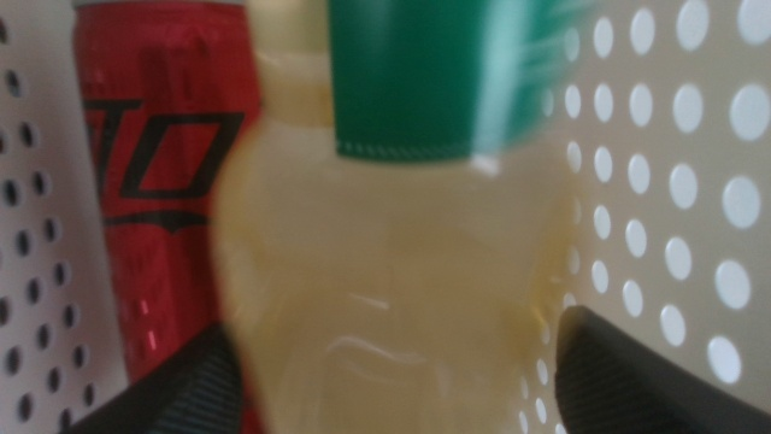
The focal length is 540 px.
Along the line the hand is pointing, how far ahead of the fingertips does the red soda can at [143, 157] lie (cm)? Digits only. 3.4
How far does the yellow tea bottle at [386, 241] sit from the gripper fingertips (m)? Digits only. 0.062
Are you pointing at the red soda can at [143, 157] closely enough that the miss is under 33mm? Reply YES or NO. NO
